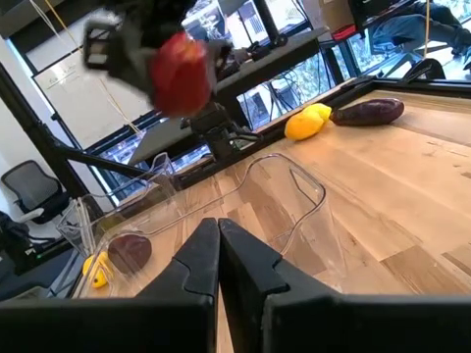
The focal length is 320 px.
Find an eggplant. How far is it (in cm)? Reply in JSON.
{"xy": [376, 112], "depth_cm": 54.4}
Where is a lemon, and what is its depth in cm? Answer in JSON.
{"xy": [306, 123], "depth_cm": 65.3}
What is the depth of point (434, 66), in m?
0.594
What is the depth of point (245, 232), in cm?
9.2
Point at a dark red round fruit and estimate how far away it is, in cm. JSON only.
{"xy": [130, 249], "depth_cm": 53.5}
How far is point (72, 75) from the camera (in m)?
3.174
